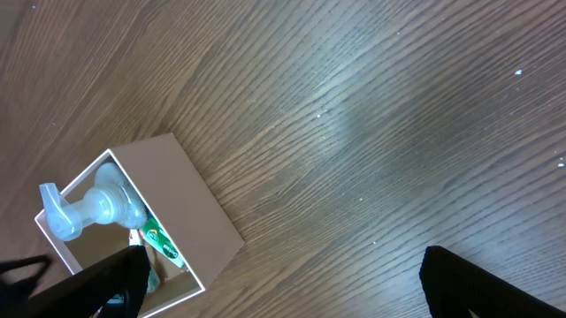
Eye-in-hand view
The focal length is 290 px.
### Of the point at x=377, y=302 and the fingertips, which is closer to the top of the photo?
the fingertips

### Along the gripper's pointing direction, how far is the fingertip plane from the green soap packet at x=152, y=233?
about 0.261 m

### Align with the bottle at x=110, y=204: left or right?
left

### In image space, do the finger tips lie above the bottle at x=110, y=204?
no

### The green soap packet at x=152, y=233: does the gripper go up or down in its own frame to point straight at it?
down

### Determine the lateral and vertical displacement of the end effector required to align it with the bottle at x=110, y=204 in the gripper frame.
left by 0.179 m, down by 0.098 m

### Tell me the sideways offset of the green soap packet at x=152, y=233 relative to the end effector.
left by 0.189 m

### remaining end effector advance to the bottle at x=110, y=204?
about 0.179 m

